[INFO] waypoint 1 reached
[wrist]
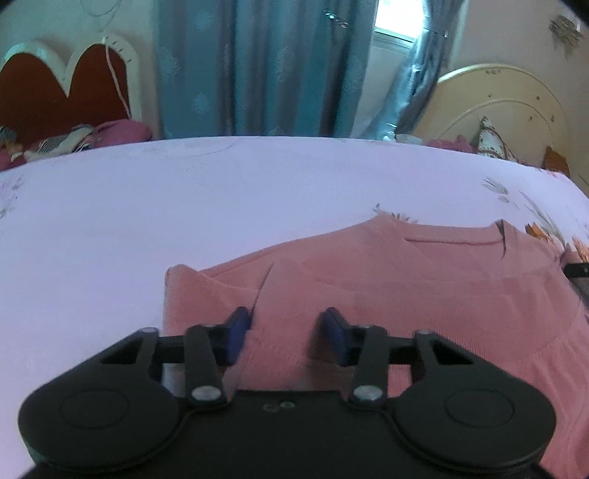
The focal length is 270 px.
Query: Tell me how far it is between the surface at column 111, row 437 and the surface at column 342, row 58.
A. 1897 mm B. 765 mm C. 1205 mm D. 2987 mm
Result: C
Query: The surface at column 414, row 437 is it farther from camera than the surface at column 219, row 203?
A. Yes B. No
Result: B
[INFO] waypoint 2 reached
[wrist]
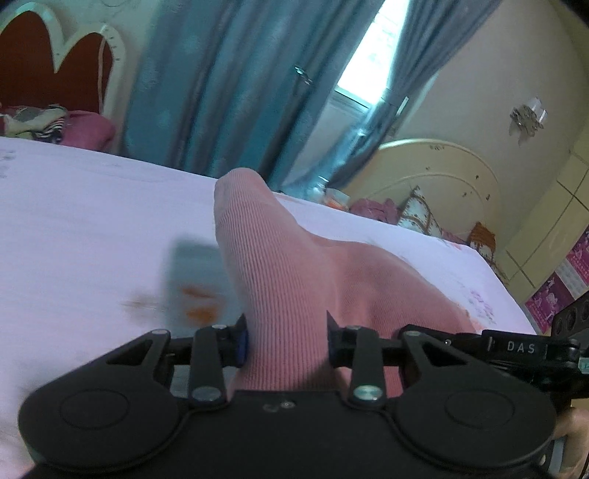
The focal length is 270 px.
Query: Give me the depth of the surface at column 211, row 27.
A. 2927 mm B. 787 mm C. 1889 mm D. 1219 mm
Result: B
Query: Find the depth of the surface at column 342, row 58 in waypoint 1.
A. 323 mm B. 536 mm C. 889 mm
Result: C
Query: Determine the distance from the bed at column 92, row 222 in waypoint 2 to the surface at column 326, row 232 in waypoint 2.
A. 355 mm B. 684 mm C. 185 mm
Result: A
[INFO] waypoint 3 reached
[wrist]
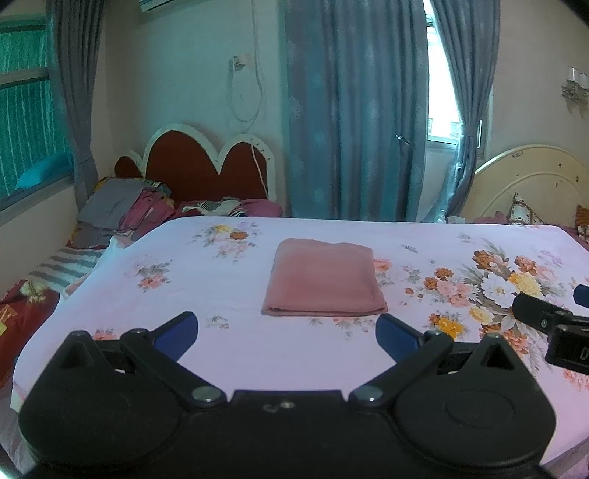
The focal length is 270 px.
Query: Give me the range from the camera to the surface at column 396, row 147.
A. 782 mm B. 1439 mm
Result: B
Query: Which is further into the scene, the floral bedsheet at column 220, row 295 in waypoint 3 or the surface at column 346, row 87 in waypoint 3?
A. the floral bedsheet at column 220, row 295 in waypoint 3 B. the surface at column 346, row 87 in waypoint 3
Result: B
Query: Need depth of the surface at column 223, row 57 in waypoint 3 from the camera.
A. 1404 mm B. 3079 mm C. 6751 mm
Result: A
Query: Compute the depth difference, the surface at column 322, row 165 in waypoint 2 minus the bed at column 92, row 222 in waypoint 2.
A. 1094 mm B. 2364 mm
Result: A
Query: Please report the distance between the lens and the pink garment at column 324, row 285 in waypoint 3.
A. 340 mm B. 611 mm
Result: B
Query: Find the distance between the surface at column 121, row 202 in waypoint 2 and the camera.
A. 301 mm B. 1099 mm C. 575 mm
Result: A
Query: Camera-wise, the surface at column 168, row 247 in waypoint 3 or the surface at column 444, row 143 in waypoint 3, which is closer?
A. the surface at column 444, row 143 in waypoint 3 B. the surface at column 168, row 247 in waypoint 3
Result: B
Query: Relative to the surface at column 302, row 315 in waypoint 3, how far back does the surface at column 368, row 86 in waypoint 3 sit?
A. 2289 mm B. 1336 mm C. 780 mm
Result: C
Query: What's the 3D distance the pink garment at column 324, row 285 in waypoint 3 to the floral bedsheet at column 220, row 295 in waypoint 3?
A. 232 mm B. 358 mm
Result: A
